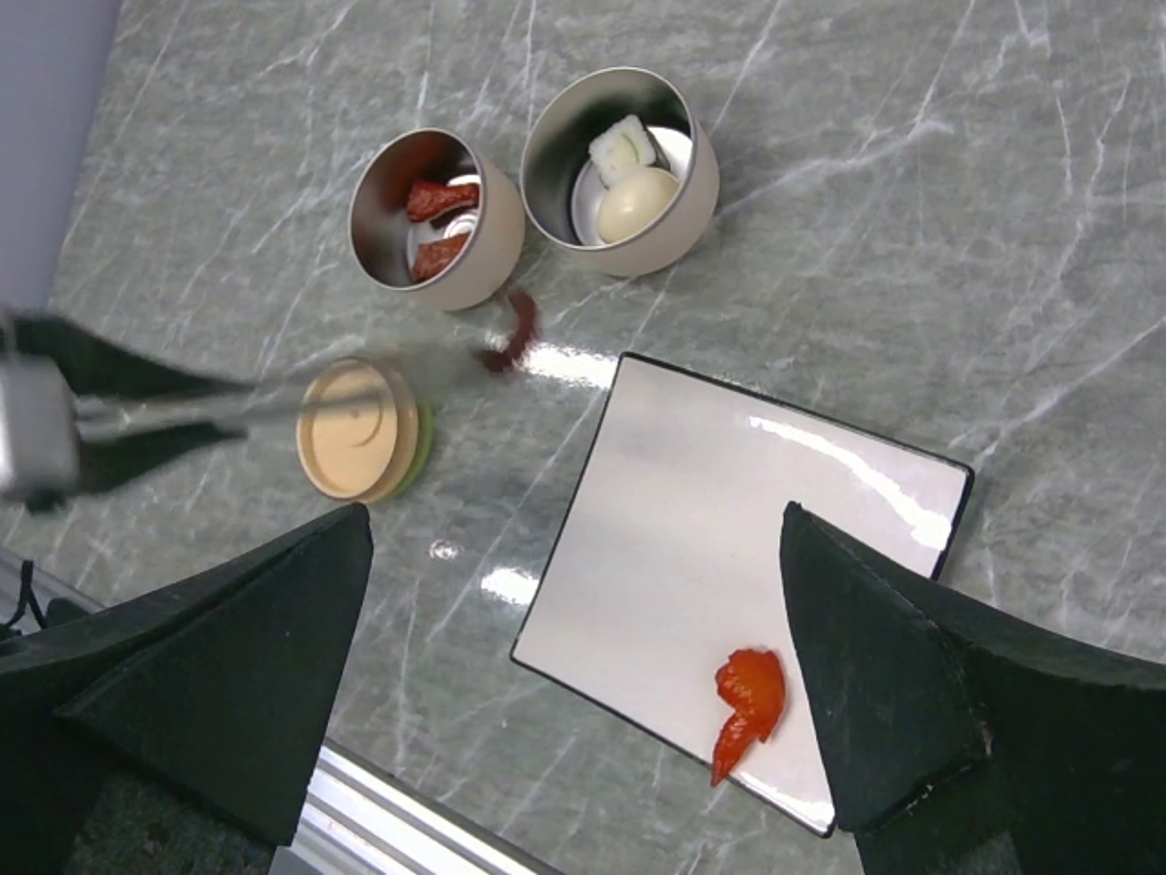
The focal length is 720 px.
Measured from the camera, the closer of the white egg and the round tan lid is the white egg.
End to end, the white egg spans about two inches.
